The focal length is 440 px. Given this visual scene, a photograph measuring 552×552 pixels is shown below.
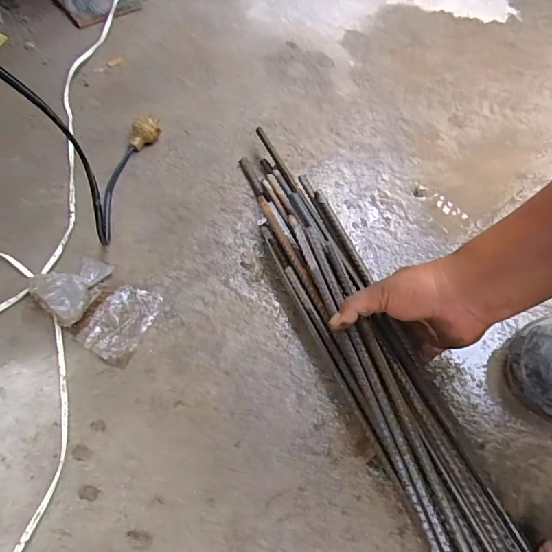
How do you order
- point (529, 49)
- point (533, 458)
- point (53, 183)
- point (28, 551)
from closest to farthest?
point (28, 551) → point (533, 458) → point (53, 183) → point (529, 49)

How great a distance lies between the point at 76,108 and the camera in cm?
65.5

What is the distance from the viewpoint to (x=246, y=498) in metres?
0.409

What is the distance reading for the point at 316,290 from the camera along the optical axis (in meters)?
0.473

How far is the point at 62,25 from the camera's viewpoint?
751 mm

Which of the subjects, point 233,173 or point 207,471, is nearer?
point 207,471

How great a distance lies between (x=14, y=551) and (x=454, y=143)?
71.1cm

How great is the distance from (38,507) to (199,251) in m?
0.302

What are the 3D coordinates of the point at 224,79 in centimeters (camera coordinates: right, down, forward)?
(-8.2, -31.6, 70.7)

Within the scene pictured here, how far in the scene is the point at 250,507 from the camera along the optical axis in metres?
0.406

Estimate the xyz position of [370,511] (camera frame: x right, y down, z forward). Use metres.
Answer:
(0.088, 0.219, 0.409)

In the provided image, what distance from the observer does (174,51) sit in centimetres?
73.5

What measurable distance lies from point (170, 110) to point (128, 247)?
245mm

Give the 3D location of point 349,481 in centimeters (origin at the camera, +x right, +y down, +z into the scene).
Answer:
(7.0, 19.6, 42.1)

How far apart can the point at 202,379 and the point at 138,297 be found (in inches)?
4.78

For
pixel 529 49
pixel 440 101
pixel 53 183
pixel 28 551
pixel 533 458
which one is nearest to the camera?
pixel 28 551

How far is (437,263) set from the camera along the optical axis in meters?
0.383

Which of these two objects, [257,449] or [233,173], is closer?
[257,449]

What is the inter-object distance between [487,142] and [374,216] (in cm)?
23.8

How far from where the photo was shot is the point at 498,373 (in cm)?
48.4

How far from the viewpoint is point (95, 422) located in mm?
436

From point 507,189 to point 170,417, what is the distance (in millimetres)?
525
